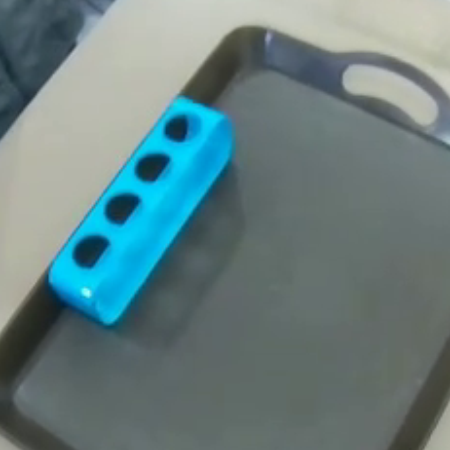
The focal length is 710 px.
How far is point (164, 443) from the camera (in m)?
0.48
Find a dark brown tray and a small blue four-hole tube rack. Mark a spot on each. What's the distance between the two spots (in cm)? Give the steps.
Dark brown tray: at (345, 312), depth ≈ 48.5 cm
Small blue four-hole tube rack: at (141, 209), depth ≈ 47.8 cm
Difference across the image ≈ 16.1 cm
Depth difference = 48.5 − 47.8 = 0.7 cm
Straight-line distance = √(difference across the image² + depth difference²) = √(16.1² + 0.7²) = 16.1 cm
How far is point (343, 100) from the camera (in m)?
0.55
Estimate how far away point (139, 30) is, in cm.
61.8
